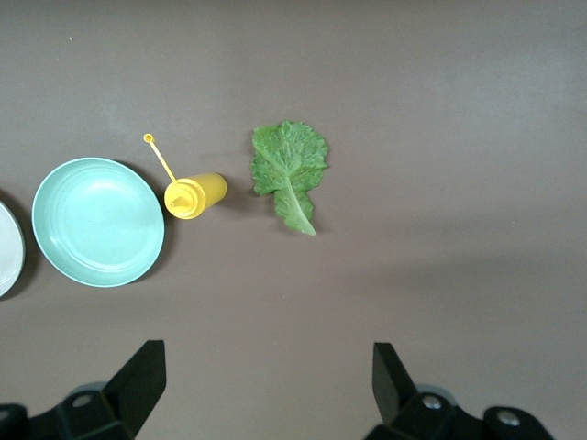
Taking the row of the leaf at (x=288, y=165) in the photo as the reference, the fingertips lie below it.
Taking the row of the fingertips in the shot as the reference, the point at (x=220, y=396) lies below it.
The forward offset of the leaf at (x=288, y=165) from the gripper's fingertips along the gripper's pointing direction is 0.368 m.
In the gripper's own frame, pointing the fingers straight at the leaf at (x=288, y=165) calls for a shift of 0.004 m to the right and 0.099 m up.
